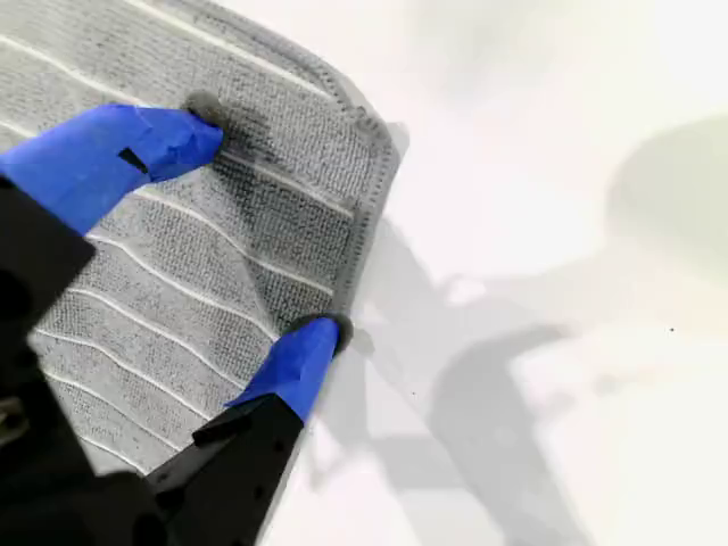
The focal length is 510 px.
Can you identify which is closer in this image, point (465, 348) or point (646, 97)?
point (646, 97)

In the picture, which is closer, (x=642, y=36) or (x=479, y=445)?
(x=642, y=36)

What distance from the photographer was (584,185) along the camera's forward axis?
5.81 inches

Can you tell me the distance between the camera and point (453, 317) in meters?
0.17

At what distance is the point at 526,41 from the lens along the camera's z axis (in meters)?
0.14

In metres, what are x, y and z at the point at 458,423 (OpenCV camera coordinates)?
(0.033, 0.054, 0.185)

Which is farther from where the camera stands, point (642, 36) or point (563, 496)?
point (563, 496)

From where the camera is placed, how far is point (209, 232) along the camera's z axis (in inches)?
7.40

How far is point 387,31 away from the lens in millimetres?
148

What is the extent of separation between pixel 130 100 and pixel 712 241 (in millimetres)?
187

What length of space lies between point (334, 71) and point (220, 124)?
0.04 m

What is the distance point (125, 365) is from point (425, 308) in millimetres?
134

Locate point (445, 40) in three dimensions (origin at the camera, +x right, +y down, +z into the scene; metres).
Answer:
(0.022, -0.065, 0.144)

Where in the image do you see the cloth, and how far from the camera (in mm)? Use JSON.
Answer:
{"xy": [148, 286], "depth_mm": 203}

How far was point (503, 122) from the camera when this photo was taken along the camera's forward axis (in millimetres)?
148

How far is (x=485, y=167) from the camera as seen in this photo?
0.15m

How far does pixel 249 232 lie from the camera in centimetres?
18.3

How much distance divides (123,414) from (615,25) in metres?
0.24
